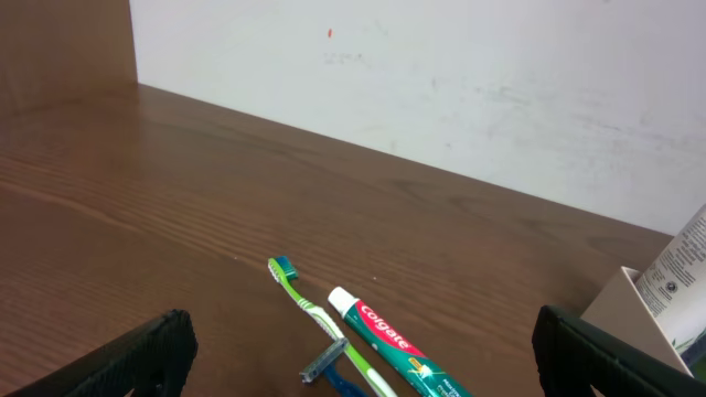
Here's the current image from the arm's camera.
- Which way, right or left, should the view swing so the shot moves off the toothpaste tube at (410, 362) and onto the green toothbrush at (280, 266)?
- Left.
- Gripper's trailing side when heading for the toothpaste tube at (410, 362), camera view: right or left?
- Left.
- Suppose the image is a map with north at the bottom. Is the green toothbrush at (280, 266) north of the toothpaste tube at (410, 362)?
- No.
